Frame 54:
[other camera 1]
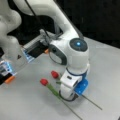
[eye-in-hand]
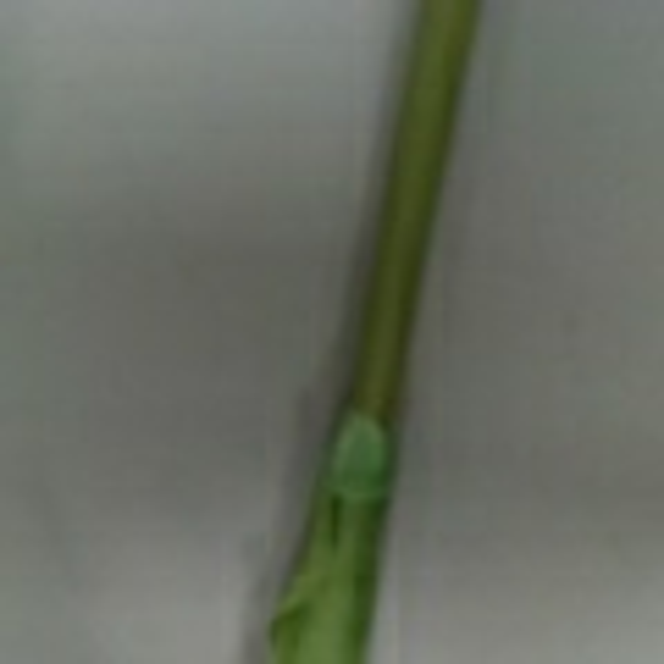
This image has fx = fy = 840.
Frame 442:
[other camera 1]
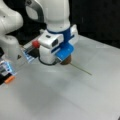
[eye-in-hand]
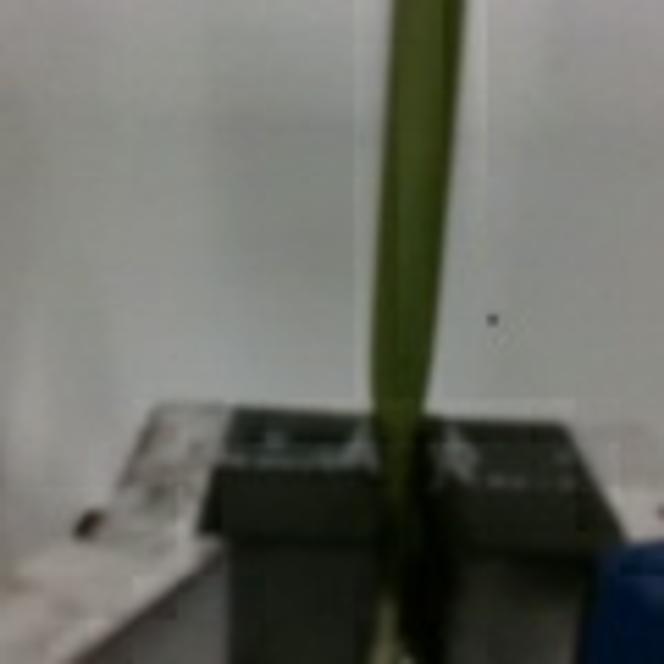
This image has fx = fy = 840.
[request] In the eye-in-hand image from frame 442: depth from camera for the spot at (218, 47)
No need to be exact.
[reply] 9 in
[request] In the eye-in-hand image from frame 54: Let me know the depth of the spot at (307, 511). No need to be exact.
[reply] 4 in
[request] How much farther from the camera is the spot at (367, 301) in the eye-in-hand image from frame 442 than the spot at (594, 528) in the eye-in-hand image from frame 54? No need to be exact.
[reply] 7 in
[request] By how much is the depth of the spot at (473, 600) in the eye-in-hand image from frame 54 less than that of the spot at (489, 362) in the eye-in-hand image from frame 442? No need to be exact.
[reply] 7 in
